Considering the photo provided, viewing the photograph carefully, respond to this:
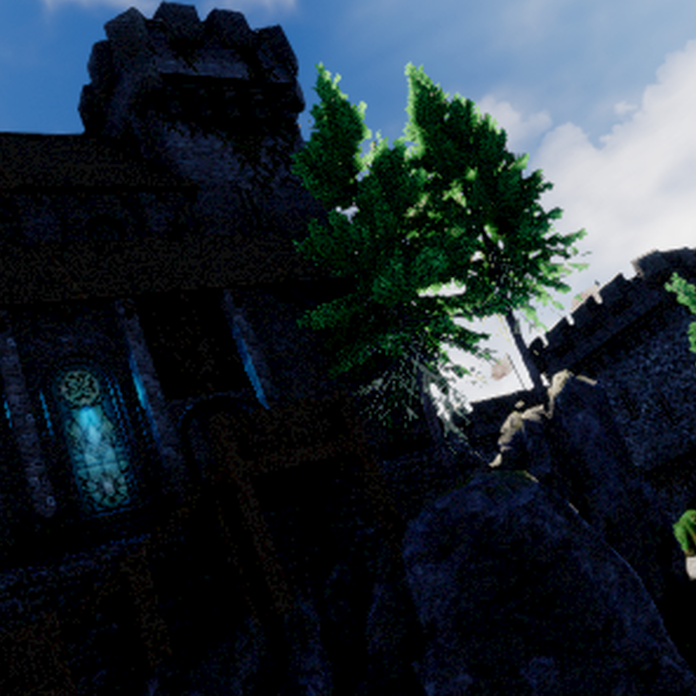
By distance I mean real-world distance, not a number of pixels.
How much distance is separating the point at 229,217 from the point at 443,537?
15.6 meters

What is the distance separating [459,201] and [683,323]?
2380cm

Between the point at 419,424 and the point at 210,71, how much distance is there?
54.9 ft

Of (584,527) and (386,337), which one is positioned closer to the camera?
(584,527)

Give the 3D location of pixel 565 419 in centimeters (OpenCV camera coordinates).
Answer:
(586, 194, 2052)

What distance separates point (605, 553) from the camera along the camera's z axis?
50.1 ft

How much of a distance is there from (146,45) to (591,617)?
965 inches

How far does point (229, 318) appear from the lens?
20.4m

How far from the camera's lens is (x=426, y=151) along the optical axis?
24239 millimetres

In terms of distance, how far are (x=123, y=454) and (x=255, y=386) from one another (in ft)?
12.8

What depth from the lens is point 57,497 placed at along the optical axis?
52.8ft

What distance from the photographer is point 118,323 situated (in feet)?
61.5

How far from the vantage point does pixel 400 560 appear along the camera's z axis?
1540cm

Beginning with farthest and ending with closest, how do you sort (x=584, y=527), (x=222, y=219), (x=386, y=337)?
(x=222, y=219), (x=386, y=337), (x=584, y=527)

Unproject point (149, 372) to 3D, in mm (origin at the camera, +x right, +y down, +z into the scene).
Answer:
(-4838, 599, 18126)

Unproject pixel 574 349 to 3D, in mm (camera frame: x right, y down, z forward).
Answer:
(14471, 78, 48583)

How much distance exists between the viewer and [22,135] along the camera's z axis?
27959 mm

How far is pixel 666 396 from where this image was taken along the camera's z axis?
4429 centimetres

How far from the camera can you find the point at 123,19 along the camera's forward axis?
2830 cm

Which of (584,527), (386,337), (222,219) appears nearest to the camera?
(584,527)

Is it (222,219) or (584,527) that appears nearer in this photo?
(584,527)

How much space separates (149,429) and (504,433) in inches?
391
